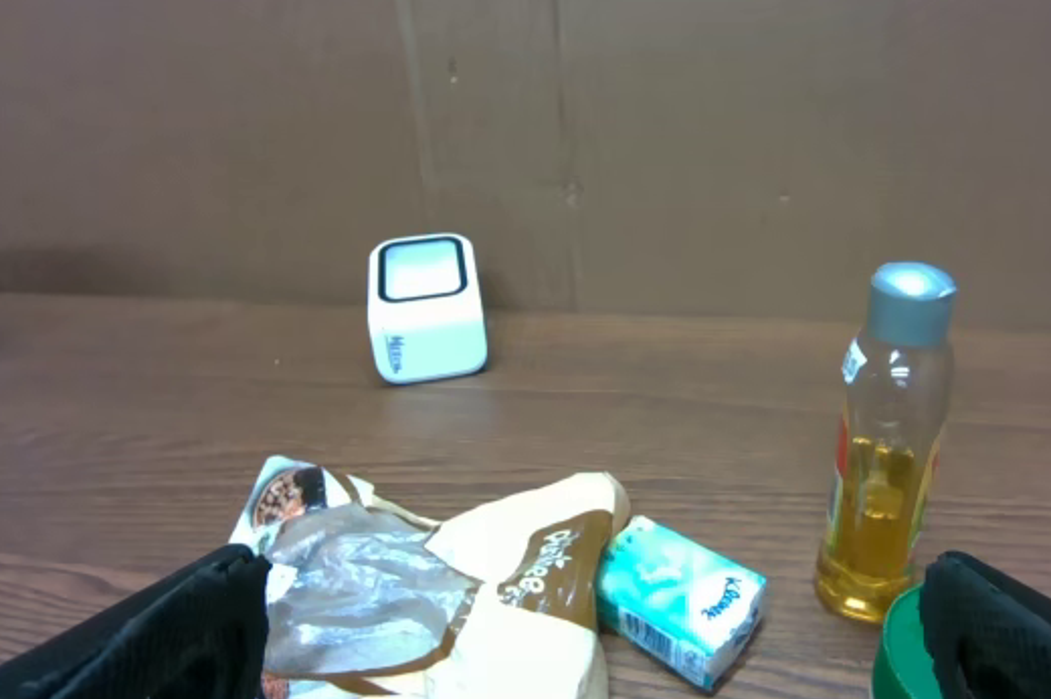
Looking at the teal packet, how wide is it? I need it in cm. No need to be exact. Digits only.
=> 7
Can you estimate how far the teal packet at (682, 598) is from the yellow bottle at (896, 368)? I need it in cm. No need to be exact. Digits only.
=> 14
